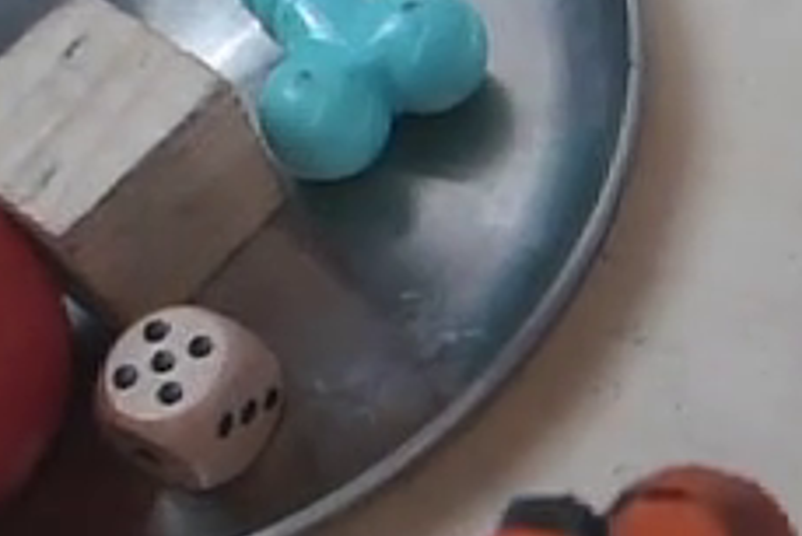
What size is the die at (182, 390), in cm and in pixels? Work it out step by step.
True size ≈ 3.6 cm
Edge pixels: (114, 349), (264, 439)
Size in the image = sqrt((264 - 114)^2 + (439 - 349)^2) = 175 px
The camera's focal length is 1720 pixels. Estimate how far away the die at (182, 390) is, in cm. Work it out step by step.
Depth = focal length * true size / size in the image = 1720 * 3.6 / 175 = 35.4 cm
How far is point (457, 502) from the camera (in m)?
0.368
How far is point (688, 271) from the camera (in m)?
0.392
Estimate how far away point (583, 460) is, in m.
0.370
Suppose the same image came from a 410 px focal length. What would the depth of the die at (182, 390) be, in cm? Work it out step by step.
Depth = focal length * true size / size in the image = 410 * 3.6 / 175 = 8.4 cm
